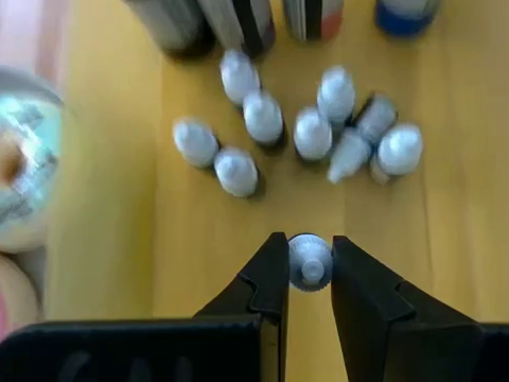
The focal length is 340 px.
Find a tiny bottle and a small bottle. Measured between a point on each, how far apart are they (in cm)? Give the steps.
Tiny bottle: at (195, 141), depth ≈ 15.3 cm
Small bottle: at (396, 159), depth ≈ 14.8 cm
Difference in the image plane ≈ 8.8 cm
Depth difference = 15.3 − 14.8 = 0.5 cm
Straight-line distance = √(difference in the image plane² + depth difference²) = √(8.8² + 0.5²) = 8.8 cm
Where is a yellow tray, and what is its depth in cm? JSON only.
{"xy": [471, 226], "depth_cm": 17.6}
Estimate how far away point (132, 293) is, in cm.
17.4
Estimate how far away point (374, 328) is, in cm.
6.8
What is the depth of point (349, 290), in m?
0.082
